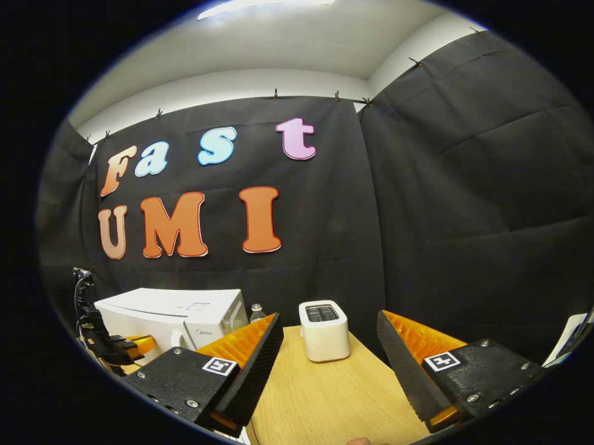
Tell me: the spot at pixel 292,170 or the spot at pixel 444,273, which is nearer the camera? The spot at pixel 444,273.
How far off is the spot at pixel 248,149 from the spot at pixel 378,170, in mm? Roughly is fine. Around 653mm.
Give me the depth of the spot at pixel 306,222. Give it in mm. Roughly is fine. Around 845mm.
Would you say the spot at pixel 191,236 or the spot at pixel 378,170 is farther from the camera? The spot at pixel 378,170.
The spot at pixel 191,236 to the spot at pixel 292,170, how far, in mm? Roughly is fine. Around 553mm.
